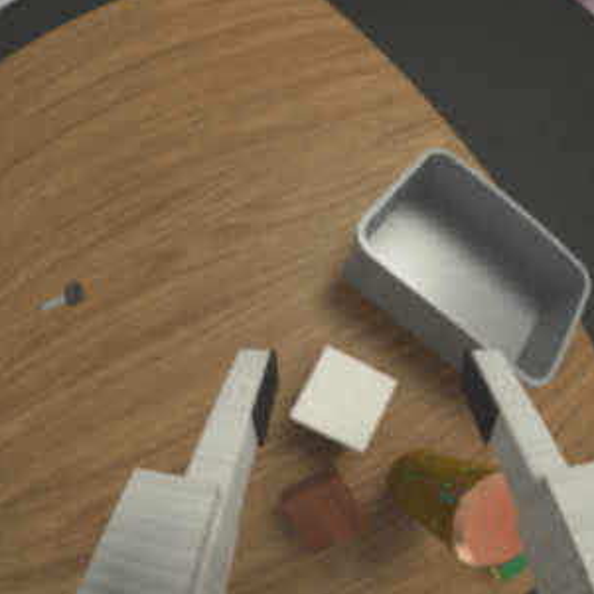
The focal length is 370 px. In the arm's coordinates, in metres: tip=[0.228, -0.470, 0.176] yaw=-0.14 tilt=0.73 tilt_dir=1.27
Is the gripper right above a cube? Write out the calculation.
Cube: pixel (344, 399)
Spot straight below the gripper: (340, 381)
Gap right in the picture ≈ 0.004 m
Gap up in the picture ≈ -0.012 m
Picture right, in the arm's axes = (cos(yaw), sin(yaw)) = (cos(-0.14), sin(-0.14)) = (0.990, -0.140)
Picture up, in the arm's axes = (-sin(yaw), cos(yaw)) = (0.140, 0.990)
Move = gap right · picture right + gap up · picture up = 0.004 · (0.990, -0.140) + (-0.012) · (0.140, 0.990) = (0.002, -0.012) m
Goal = tip + move = (0.228, -0.470) + (0.002, -0.012) = (0.230, -0.482) m
Length of the move = √(0.002² + (-0.012)²) = 0.012 m
Lined up (within 0.02 m)? 0.012 < 0.02, so yes
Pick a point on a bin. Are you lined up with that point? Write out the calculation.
Bin: pixel (468, 269)
Spot straight below the gripper: (340, 381)
Gap right in the picture ≈ 0.127 m
Gap up in the picture ≈ 0.105 m
Picture right, in the arm's axes = (cos(yaw), sin(yaw)) = (cos(-0.14), sin(-0.14)) = (0.990, -0.140)
Picture up, in the arm's axes = (-sin(yaw), cos(yaw)) = (0.140, 0.990)
Move = gap right · picture right + gap up · picture up = 0.127 · (0.990, -0.140) + 0.105 · (0.140, 0.990) = (0.140, 0.086) m
Goal = tip + move = (0.228, -0.470) + (0.140, 0.086) = (0.368, -0.384) m
Length of the move = √(0.140² + 0.086²) = 0.164 m
Lined up (within 0.02 m)? 0.164 ≥ 0.02, so no
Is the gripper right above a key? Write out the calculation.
Key: pixel (68, 298)
Spot straight below the gripper: (340, 381)
Gap right in the picture ≈ -0.244 m
Gap up in the picture ≈ 0.060 m
Picture right, in the arm's axes = (cos(yaw), sin(yaw)) = (cos(-0.14), sin(-0.14)) = (0.990, -0.140)
Picture up, in the arm's axes = (-sin(yaw), cos(yaw)) = (0.140, 0.990)
Move = gap right · picture right + gap up · picture up = -0.244 · (0.990, -0.140) + 0.060 · (0.140, 0.990) = (-0.233, 0.094) m
Goal = tip + move = (0.228, -0.470) + (-0.233, 0.094) = (-0.005, -0.376) m
Length of the move = √((-0.233)² + 0.094²) = 0.251 m
Lined up (within 0.02 m)? 0.251 ≥ 0.02, so no
